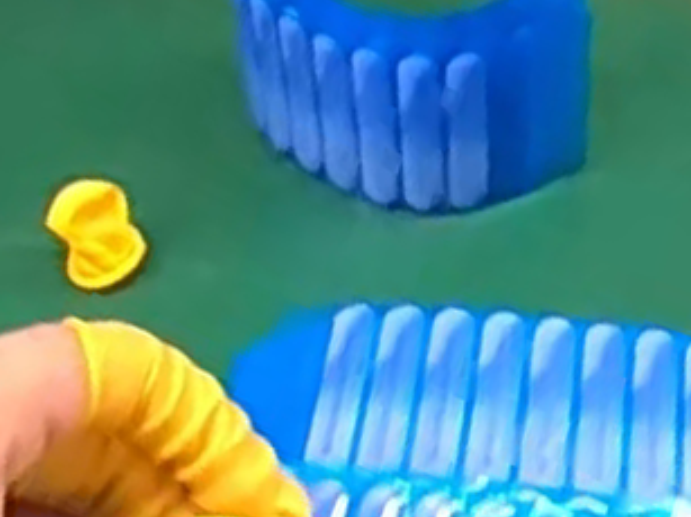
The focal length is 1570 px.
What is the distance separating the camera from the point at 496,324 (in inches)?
14.58

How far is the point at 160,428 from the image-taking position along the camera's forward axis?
11.16 inches

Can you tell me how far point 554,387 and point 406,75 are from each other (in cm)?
8.6

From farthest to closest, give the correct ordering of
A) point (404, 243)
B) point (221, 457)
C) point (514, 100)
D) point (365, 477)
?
1. point (404, 243)
2. point (514, 100)
3. point (365, 477)
4. point (221, 457)

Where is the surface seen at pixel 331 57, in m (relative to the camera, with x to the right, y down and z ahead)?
(-0.003, -0.050, 0.394)

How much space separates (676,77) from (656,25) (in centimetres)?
1.8

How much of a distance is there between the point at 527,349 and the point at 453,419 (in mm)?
27

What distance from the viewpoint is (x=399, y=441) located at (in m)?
0.348

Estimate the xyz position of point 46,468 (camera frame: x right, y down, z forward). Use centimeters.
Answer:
(-5.4, 3.8, 29.3)

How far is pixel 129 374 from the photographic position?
0.911 feet

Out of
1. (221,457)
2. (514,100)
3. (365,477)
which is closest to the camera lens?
(221,457)

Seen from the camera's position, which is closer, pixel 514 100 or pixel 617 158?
pixel 514 100

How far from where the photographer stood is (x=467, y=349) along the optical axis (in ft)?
1.194

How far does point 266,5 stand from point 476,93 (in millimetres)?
59

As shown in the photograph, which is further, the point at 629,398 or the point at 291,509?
the point at 629,398

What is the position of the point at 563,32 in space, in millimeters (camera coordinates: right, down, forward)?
(55, -57, 391)

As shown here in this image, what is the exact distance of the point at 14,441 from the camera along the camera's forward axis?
0.845 ft

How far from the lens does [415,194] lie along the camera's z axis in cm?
41.2

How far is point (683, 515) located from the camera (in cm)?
31.0

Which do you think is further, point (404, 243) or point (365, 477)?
point (404, 243)

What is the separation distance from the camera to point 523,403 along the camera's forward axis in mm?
353

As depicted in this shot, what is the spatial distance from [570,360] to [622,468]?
32 millimetres

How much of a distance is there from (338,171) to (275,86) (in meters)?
0.028
